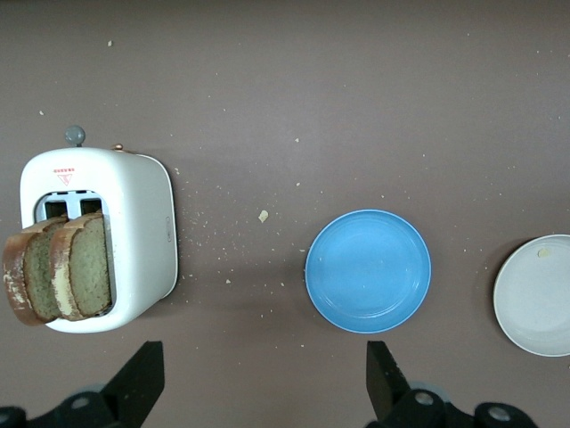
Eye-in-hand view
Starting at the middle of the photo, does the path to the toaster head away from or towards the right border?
away from
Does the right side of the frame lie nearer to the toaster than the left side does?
no
